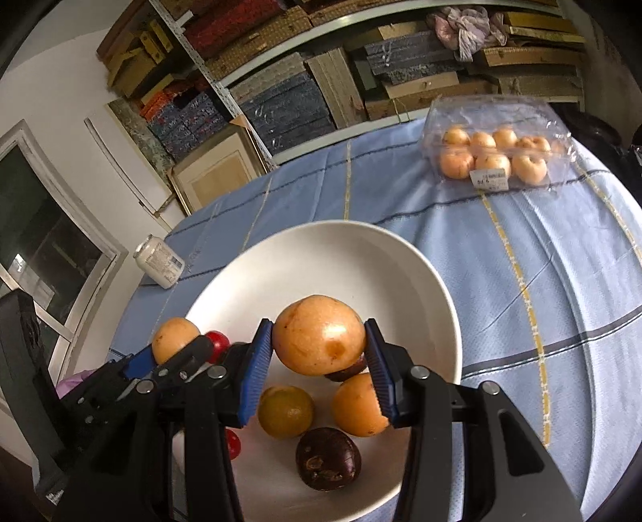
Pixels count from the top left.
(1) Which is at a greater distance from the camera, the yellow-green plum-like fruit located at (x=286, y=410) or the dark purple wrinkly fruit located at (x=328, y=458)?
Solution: yellow-green plum-like fruit
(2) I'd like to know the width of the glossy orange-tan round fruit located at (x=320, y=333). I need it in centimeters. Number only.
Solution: 4.4
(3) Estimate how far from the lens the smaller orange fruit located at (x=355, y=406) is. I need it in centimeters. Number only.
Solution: 11.4
